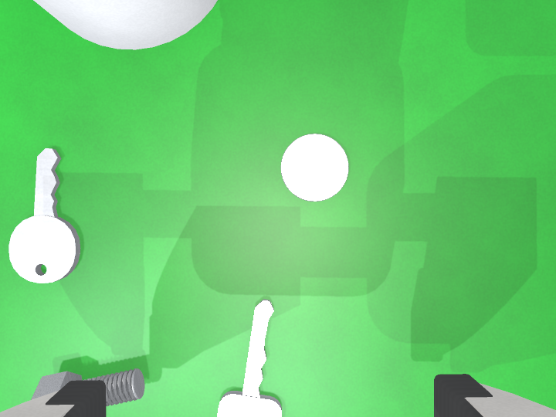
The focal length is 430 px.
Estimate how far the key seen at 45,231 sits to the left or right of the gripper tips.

left 7.7 centimetres

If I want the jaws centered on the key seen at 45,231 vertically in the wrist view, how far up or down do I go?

up 4.8 centimetres

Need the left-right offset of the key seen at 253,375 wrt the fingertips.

left 0.6 centimetres

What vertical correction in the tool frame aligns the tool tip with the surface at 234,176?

up 6.7 centimetres

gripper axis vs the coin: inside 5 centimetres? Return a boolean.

false

